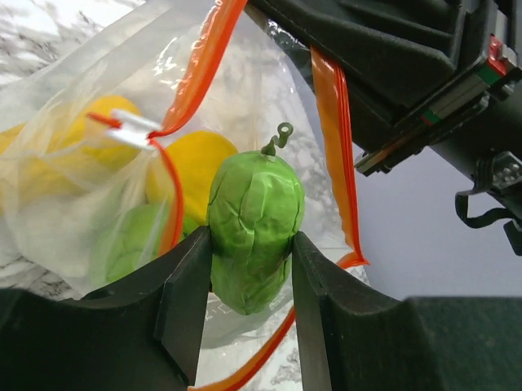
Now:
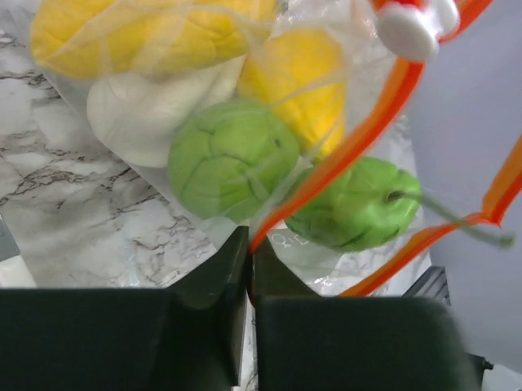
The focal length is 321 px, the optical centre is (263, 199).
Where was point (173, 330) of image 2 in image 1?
on the gripper
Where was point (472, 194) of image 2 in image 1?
[417, 277]
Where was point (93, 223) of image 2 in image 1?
out of view
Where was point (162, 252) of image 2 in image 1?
hidden
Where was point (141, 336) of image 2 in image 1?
on the gripper
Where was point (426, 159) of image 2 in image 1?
[368, 247]
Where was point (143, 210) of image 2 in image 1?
hidden
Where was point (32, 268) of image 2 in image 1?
out of view
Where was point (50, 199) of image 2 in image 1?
out of view
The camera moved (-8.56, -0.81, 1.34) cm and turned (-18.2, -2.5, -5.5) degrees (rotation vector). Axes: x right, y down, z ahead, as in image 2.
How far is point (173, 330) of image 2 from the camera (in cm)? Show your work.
Match in image 1: it moves with the camera, so can't triangulate
Depth by eye ≈ 4.0 cm
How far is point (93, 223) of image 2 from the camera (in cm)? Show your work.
Match in image 1: out of view, so can't triangulate
Depth by eye ≈ 23.8 cm
